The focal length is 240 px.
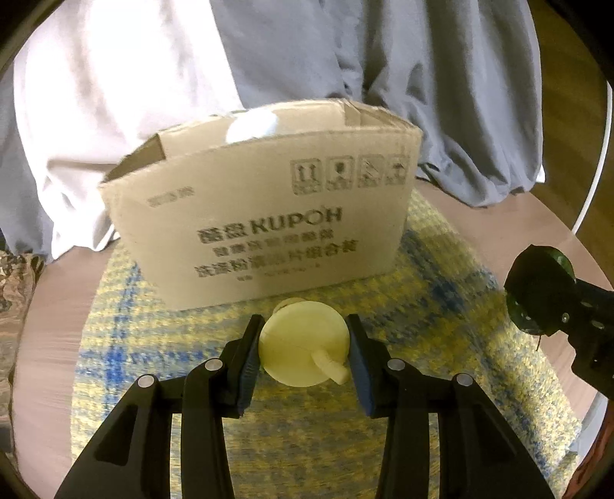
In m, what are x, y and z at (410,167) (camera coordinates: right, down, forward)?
(0.076, -0.066, 0.147)

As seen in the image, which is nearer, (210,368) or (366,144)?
(210,368)

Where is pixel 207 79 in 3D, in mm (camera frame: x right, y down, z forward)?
(-172, -322, 302)

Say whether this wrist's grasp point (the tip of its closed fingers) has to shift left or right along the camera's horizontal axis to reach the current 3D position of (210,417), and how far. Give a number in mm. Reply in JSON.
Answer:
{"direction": "left", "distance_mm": 25}

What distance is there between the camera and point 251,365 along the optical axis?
0.084 m

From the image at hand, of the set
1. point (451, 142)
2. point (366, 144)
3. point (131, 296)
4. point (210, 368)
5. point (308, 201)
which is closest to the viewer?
point (210, 368)

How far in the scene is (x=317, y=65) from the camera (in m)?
0.281

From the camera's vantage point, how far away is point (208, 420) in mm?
49

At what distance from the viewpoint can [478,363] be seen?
0.154m

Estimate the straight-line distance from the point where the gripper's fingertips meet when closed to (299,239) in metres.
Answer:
0.070

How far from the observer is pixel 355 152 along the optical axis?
0.134m

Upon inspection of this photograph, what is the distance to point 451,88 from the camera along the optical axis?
0.996ft

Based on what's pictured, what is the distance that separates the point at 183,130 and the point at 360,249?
0.235 meters

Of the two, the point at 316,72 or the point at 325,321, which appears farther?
the point at 316,72

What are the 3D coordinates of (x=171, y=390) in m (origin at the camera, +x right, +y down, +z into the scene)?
(-0.046, 0.045, 0.063)

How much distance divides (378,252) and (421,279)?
6.8 cm

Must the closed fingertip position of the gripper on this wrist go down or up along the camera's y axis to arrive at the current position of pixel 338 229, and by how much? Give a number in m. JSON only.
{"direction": "up", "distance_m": 0.058}

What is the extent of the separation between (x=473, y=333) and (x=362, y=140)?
0.197 m

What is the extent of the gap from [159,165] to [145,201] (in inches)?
1.13

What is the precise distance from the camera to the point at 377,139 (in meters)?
0.129

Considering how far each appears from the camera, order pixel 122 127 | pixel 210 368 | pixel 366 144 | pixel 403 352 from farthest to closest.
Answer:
pixel 122 127
pixel 403 352
pixel 366 144
pixel 210 368

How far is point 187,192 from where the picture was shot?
0.429 feet

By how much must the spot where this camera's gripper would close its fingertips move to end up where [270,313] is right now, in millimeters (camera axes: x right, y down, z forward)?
(-31, 15, 85)

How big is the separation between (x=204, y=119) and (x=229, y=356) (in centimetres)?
25.2

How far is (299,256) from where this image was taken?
0.192m

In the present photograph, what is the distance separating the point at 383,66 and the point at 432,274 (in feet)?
1.076

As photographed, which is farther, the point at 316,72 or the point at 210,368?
the point at 316,72
